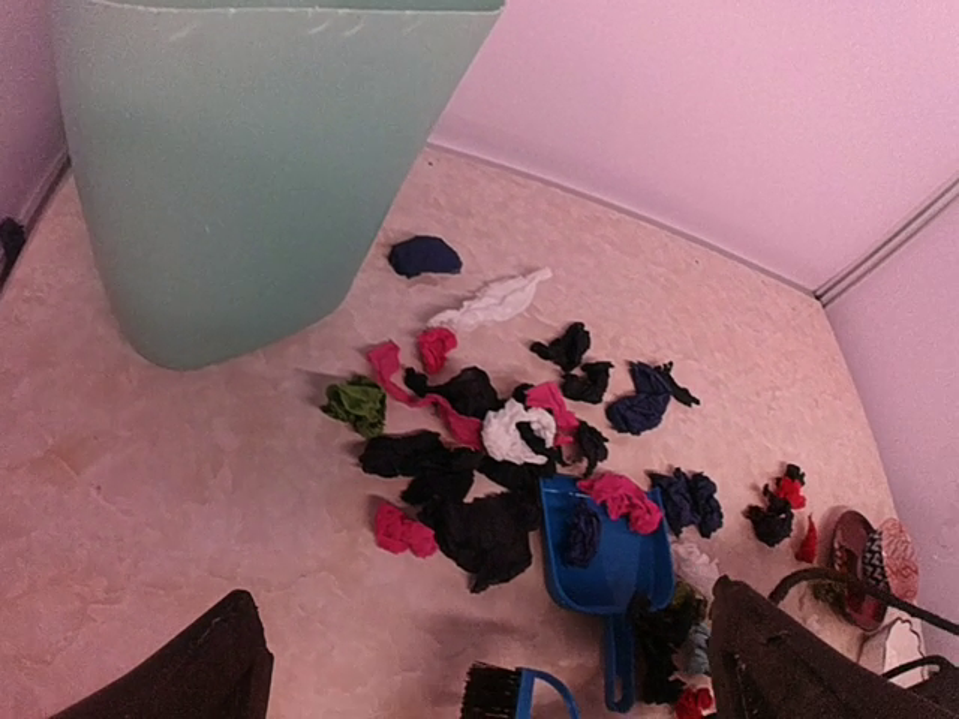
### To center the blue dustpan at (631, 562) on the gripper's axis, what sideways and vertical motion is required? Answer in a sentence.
In gripper coordinates, pointing the fingers straight at the blue dustpan at (631, 562) calls for a shift of 12.0 cm to the right and 23.0 cm down.

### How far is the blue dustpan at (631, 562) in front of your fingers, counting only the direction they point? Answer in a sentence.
The blue dustpan at (631, 562) is 21.8 cm ahead.

